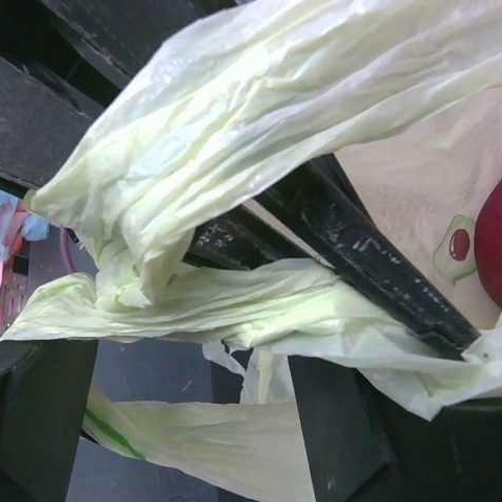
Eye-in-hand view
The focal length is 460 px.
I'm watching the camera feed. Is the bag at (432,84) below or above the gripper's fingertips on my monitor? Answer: above
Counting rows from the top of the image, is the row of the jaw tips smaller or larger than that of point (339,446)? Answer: smaller
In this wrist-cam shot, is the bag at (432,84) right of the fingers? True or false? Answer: true
